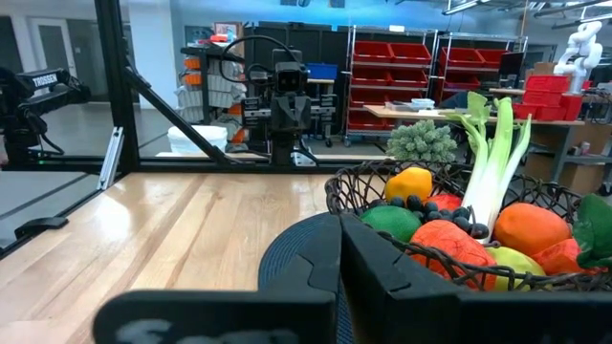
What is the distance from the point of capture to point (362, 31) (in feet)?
14.33

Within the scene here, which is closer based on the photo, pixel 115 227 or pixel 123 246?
pixel 123 246

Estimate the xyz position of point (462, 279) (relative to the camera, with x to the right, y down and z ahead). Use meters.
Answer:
(0.116, 0.079, 0.229)

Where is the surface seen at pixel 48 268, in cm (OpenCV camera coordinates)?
(-32.0, 11.7, 37.7)

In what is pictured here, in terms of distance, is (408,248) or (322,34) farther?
(322,34)

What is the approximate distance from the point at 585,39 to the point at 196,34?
4.83m

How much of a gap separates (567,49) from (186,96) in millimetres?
3346

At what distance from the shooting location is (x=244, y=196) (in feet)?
2.03

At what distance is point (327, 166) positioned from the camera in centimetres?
76.7

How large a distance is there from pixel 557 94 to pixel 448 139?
257.7 centimetres

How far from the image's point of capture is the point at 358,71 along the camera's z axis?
4372 mm

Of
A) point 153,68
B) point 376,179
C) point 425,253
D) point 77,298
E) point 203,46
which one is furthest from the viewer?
point 153,68

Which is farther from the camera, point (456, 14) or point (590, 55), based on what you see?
point (456, 14)

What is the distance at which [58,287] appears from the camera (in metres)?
0.35

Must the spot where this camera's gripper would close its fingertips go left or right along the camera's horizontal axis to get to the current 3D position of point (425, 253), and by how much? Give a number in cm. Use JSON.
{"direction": "right", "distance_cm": 8.2}

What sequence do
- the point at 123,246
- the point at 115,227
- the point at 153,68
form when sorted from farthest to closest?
the point at 153,68 > the point at 115,227 > the point at 123,246

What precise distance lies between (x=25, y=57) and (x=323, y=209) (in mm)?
6120

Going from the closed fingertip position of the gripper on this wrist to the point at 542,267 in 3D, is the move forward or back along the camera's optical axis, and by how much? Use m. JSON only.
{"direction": "forward", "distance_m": 0.182}

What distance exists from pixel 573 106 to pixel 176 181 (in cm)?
317.7

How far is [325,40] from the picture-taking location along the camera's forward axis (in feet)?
14.52

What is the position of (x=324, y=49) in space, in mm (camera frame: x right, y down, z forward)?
(250, -1795, 4431)

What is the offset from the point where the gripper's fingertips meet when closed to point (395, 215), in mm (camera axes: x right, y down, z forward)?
(82, 25, 214)

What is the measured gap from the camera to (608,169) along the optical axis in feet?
9.69

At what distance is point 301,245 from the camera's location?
447 mm

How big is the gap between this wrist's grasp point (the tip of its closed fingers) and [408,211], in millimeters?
249

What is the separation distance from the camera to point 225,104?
2.68 metres

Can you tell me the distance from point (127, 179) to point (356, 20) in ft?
15.26
